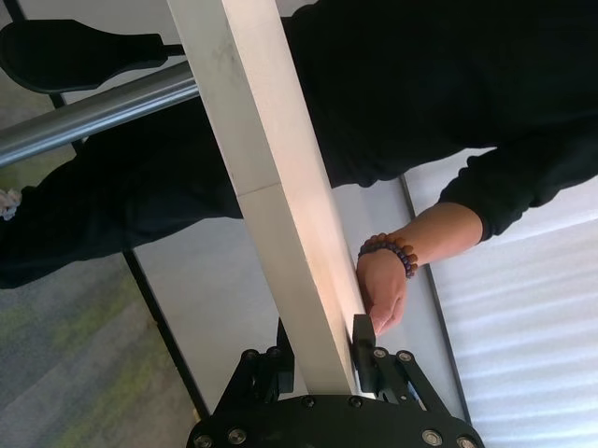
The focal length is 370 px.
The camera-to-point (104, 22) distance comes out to 44.9 inches.
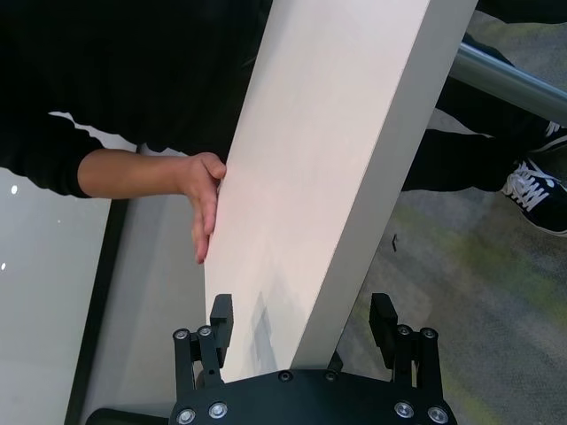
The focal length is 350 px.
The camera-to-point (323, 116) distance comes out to 6.4 inches.
